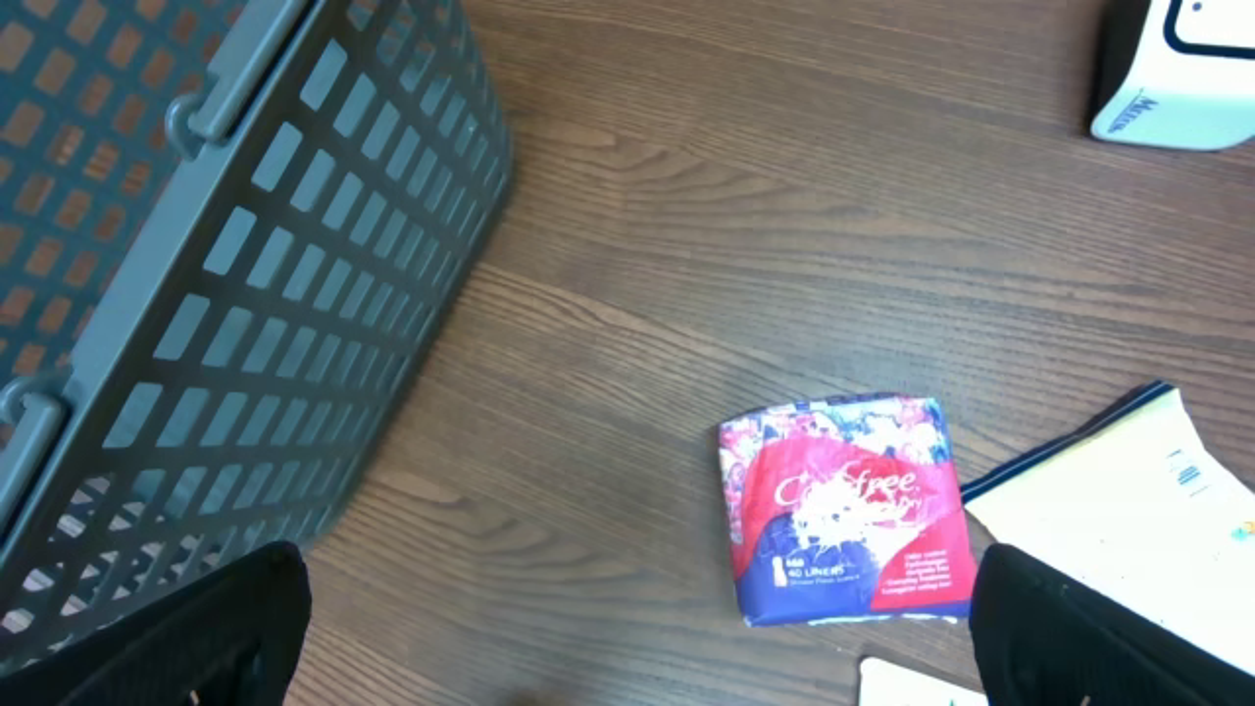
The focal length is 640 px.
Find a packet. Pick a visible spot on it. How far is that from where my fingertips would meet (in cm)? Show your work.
Where the fingertips would meet: pixel (623, 580), depth ≈ 9.5 cm
Packet: pixel (848, 526), depth ≈ 34.9 cm
Ahead = object depth - fingertip depth = 34.9 - 9.5 = 25.4 cm
Right of the fingertips ≈ 12.1 cm
Down from the fingertips ≈ 6.1 cm
Distance = √(ahead² + right² + down²) = √(25.4² + 12.1² + 6.1²) = 28.8 cm
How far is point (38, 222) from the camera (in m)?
0.40
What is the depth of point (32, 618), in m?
0.23
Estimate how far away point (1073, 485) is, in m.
0.39
